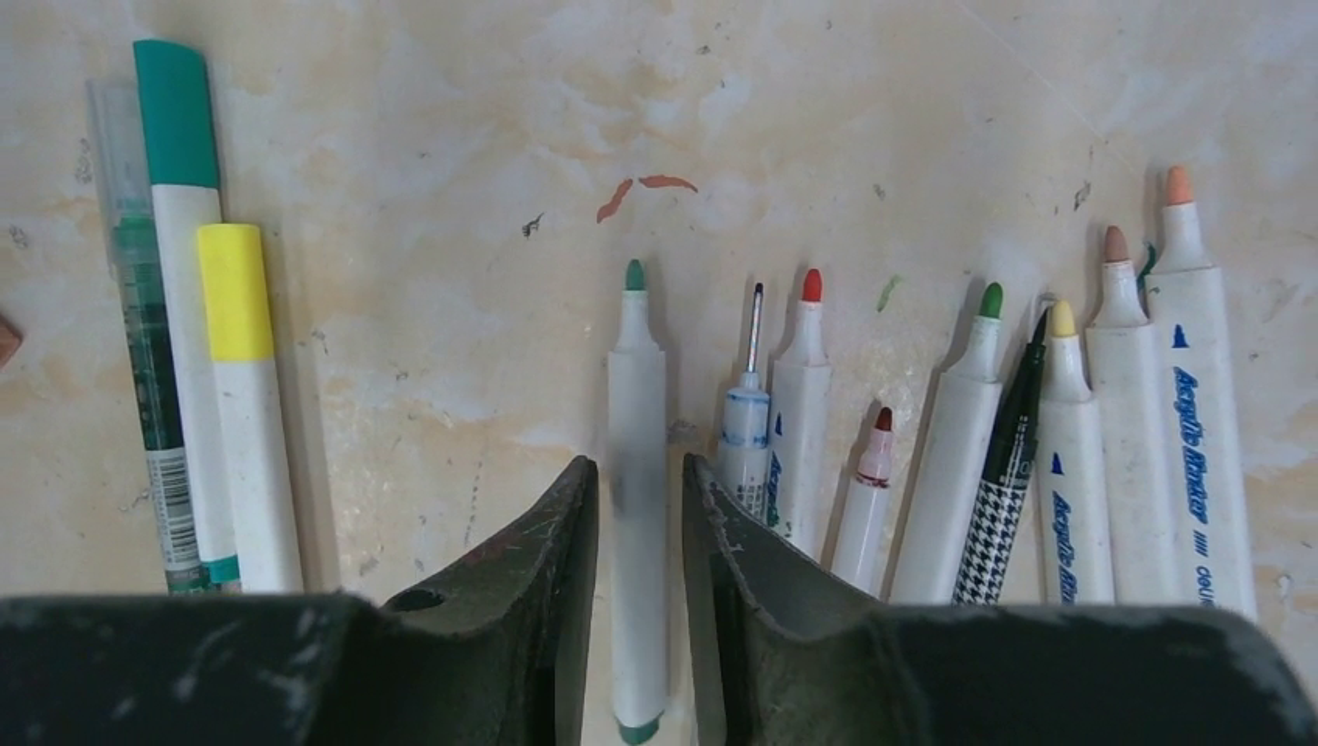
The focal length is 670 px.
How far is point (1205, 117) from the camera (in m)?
0.137
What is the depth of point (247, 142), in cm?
15.3
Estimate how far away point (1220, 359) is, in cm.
13.3
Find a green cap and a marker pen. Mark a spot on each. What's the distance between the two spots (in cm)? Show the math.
Green cap: pixel (171, 84), depth ≈ 14.5 cm
Marker pen: pixel (967, 395), depth ≈ 14.2 cm
Gap in the image plane ≈ 18.4 cm
Depth gap = 14.5 - 14.2 = 0.3 cm
Straight-line distance = sqrt(gap in the image plane^2 + depth gap^2) = sqrt(18.4^2 + 0.3^2) = 18.4 cm
